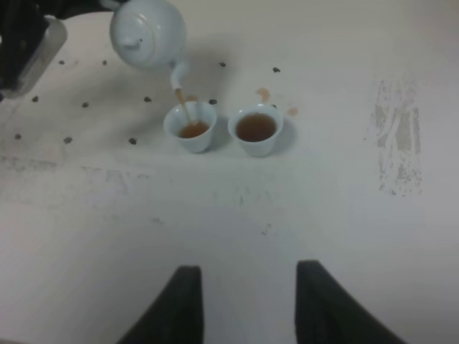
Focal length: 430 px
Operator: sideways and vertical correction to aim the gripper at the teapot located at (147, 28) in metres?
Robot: 0.074 to the left and 0.047 up
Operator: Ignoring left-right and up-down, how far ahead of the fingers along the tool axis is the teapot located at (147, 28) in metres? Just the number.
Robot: 0.304
